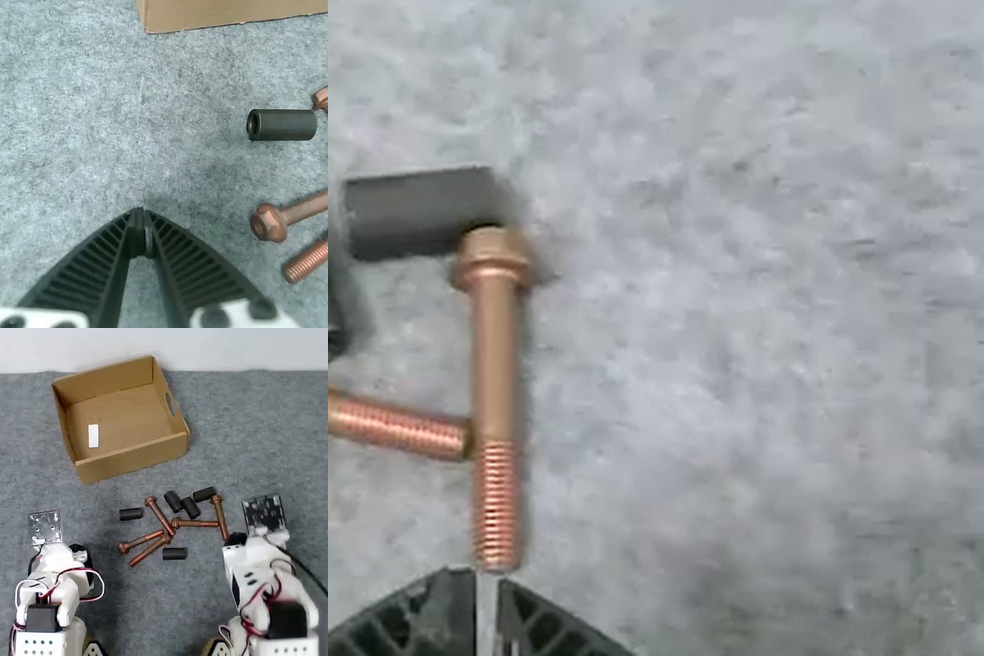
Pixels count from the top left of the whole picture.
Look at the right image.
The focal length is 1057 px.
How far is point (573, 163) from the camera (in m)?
0.26
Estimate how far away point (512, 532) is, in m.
0.22
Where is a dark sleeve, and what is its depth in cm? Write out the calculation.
Position in the image: (418, 215)
Endpoints: (424, 173), (431, 255)
Size in pixels = sqrt((431 - 424)^2 + (255 - 173)^2) = 82 px
Real size: about 1.8 cm
Depth = focal length * real size / size in pixels = 1057 * 1.8 / 82 = 23.2 cm
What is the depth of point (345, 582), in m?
0.22
